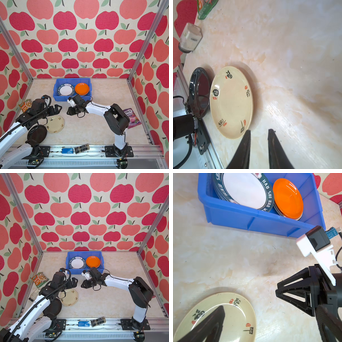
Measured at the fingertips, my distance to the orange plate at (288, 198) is 40.8 centimetres.
